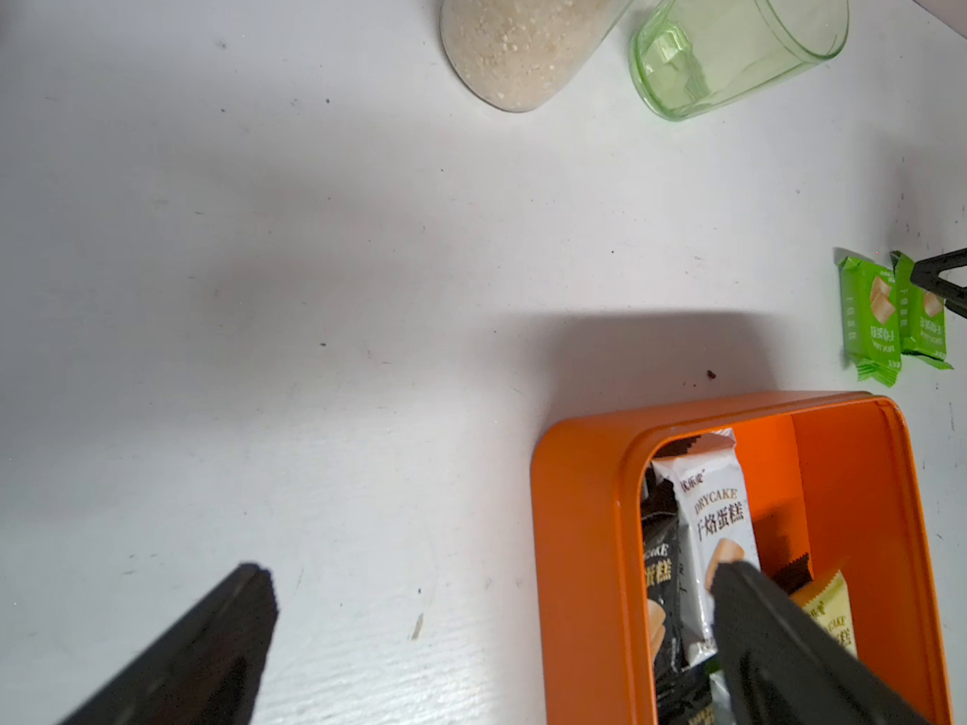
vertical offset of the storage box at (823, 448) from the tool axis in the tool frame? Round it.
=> The TCP, moving up or down in the gripper's own frame to center on the storage box at (823, 448), needs to go 10cm down.
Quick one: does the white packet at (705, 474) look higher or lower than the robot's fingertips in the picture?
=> The white packet at (705, 474) is higher in the picture.
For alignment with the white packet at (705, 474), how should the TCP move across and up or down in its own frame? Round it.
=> The alignment correction needed for the white packet at (705, 474) in the tool frame is 9cm right and 6cm down.
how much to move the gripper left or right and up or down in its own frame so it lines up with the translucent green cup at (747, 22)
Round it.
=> To center the translucent green cup at (747, 22) on the tool axis, the gripper moves 11cm right and 10cm up.
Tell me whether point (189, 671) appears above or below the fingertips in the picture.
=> Point (189, 671) appears below the fingertips in the picture.
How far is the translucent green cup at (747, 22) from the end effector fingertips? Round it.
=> Distance from the claw tips to the translucent green cup at (747, 22) is estimated at 22cm.
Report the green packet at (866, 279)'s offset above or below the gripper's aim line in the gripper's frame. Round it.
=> For the arm to point straight at the green packet at (866, 279), its up/down shift in gripper coordinates is 4cm down.
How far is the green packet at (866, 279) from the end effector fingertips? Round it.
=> Distance from the claw tips to the green packet at (866, 279) is estimated at 35cm.
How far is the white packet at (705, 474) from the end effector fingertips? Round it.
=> Distance from the claw tips to the white packet at (705, 474) is estimated at 14cm.
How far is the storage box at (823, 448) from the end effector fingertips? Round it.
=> Distance from the claw tips to the storage box at (823, 448) is estimated at 26cm.
